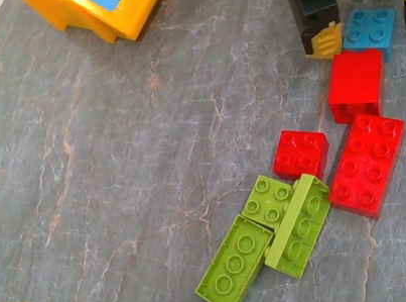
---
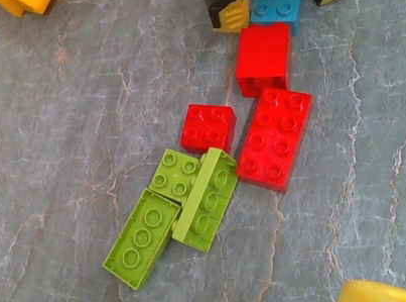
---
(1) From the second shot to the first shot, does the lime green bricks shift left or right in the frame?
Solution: Right
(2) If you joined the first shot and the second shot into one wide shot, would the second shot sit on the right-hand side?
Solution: Yes
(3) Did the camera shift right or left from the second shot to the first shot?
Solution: Left
